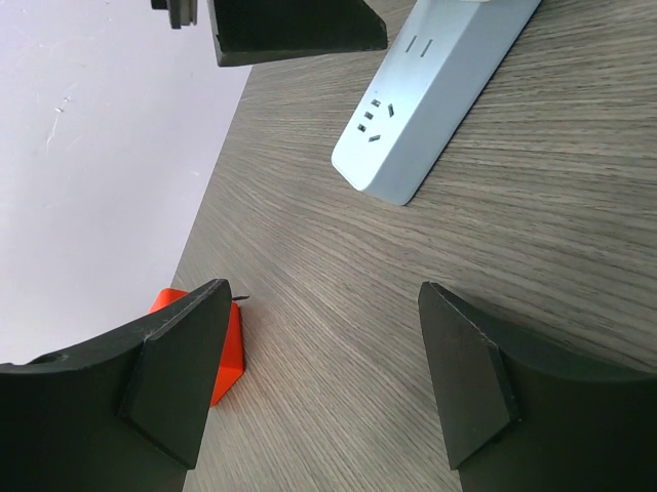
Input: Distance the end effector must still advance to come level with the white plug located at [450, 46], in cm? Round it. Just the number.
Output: 8
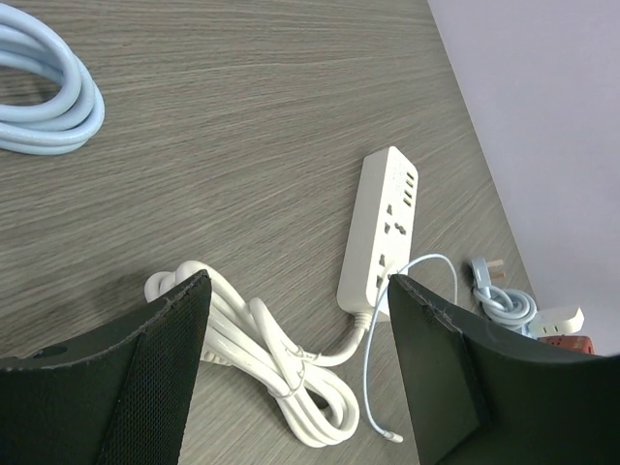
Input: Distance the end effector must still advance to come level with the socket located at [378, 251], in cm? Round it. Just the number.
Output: 10
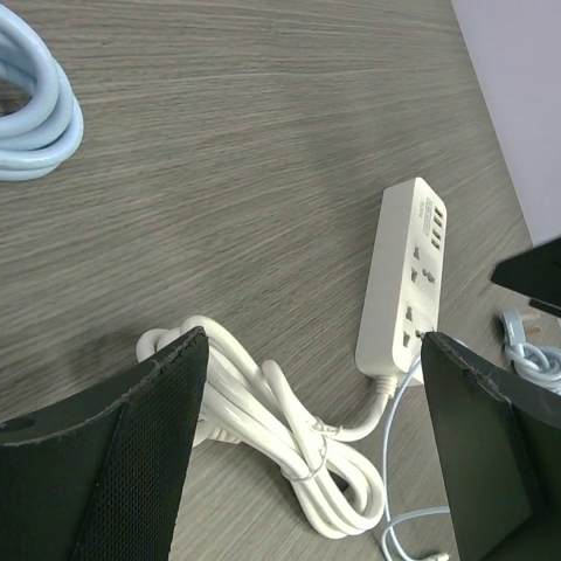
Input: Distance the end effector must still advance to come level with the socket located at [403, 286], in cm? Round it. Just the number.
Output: 12
